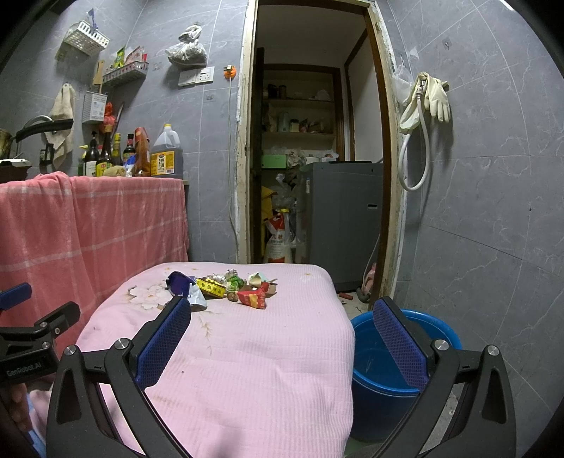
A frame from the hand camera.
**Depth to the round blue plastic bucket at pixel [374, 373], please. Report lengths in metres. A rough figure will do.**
About 0.48 metres from the camera.

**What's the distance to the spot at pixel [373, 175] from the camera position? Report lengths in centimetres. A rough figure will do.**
123 centimetres from the camera.

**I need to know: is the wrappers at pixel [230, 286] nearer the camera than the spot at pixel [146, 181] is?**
yep

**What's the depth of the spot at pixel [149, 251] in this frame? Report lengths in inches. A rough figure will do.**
Looks like 21 inches.

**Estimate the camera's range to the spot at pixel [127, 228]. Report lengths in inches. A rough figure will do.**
Somewhere near 17 inches.

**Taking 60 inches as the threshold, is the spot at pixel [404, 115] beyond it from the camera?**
nope

